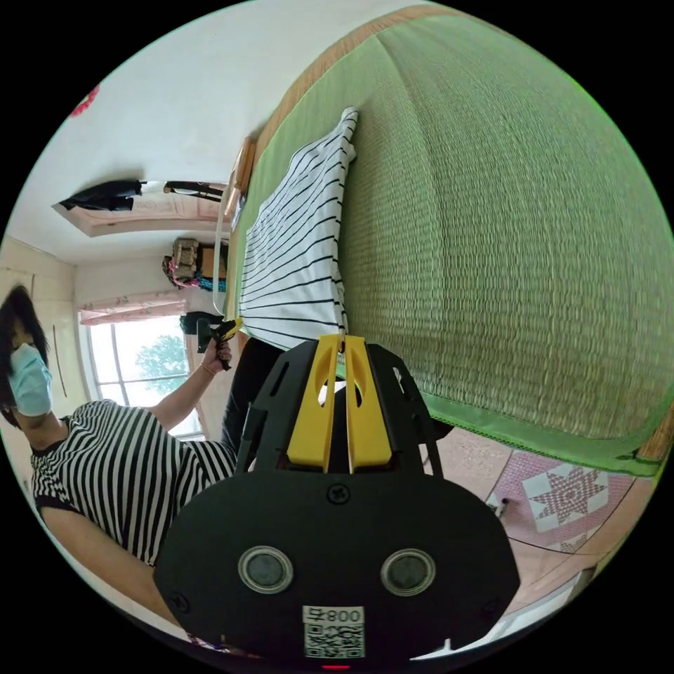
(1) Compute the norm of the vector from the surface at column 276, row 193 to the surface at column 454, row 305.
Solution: 45.1 cm.
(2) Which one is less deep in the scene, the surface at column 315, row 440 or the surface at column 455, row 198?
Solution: The surface at column 315, row 440.
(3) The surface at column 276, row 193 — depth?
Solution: 35.6 cm.
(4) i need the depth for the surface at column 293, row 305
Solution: 26.2 cm.
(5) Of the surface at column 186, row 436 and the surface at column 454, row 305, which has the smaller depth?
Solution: The surface at column 454, row 305.
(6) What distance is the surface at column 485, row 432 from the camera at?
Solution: 9.9 cm.
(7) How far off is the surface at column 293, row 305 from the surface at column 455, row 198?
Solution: 22.1 cm.
